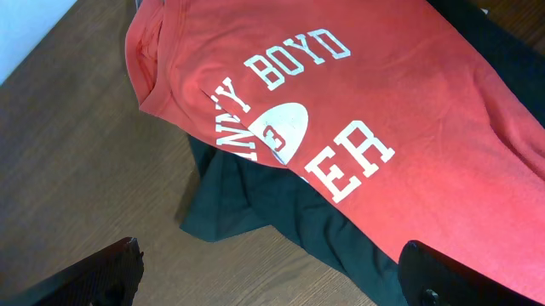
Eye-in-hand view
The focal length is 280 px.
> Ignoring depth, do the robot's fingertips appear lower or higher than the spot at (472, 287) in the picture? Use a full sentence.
In the picture, the robot's fingertips appear higher than the spot at (472, 287).
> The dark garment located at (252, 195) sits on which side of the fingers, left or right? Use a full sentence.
In this image, the dark garment located at (252, 195) sits on the gripper's left.
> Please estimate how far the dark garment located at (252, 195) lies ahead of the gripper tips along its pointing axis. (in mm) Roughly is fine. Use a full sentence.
Only counting the approach direction, the dark garment located at (252, 195) is forward of the fingertip plane by 186 millimeters.
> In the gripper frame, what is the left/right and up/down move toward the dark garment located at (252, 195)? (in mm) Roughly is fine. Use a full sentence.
Move the gripper 21 millimeters to the left and 100 millimeters down.
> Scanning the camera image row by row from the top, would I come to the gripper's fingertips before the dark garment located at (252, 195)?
No.
